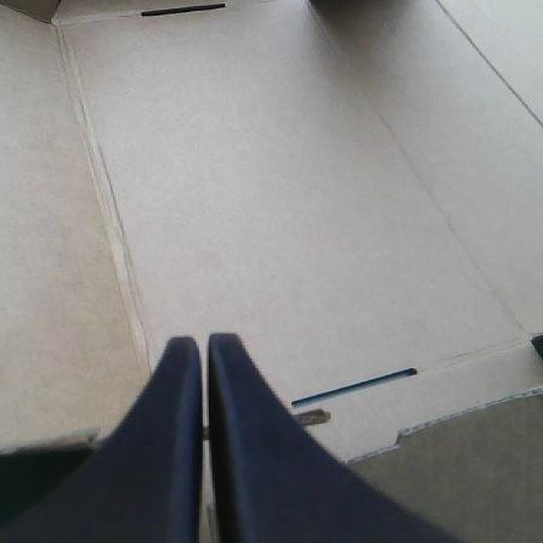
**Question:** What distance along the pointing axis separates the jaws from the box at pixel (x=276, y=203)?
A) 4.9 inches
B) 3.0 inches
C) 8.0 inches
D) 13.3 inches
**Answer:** C

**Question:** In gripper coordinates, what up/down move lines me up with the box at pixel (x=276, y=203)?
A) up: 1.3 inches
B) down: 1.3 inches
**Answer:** B

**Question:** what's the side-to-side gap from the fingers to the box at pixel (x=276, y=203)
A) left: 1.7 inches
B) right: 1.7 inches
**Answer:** B

